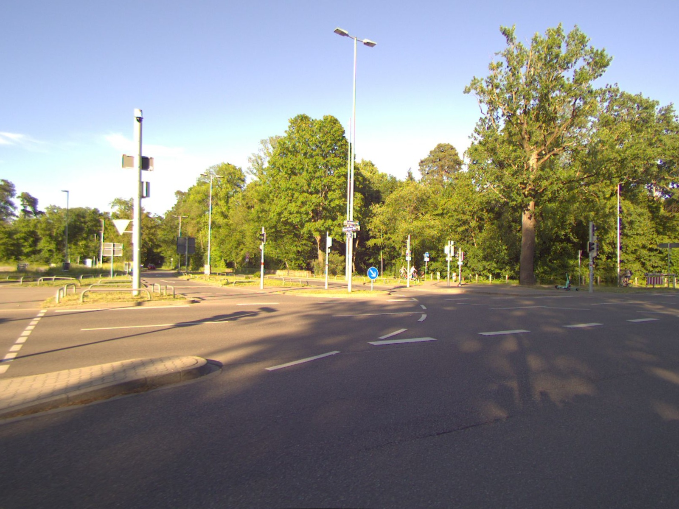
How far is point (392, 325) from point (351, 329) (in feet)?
3.48

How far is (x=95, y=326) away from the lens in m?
7.96

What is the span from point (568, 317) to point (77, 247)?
61.9 m

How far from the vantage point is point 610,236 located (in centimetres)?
4481

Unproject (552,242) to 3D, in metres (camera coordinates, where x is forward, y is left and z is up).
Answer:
(42.55, -21.30, 1.13)

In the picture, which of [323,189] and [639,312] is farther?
[323,189]

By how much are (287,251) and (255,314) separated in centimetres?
5154

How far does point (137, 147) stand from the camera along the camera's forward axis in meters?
13.7

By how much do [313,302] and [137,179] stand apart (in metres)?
7.10

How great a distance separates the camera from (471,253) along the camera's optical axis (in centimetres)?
5060

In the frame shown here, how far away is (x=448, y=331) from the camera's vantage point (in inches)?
334

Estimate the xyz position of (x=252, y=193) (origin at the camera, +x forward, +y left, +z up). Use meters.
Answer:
(67.88, 14.25, 9.57)

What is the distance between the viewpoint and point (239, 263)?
7652 cm

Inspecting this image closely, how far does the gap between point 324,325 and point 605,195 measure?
151ft

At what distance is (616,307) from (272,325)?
38.4ft

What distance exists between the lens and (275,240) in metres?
62.6

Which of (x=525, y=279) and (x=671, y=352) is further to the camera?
(x=525, y=279)

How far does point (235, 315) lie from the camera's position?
9.83 metres

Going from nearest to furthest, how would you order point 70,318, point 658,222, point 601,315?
point 70,318, point 601,315, point 658,222

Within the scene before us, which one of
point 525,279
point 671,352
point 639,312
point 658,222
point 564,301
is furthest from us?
point 658,222

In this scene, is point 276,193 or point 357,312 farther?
point 276,193

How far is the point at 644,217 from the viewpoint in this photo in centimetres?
4812

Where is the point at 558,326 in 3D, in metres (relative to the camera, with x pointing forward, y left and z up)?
(9.45, -4.87, -1.55)
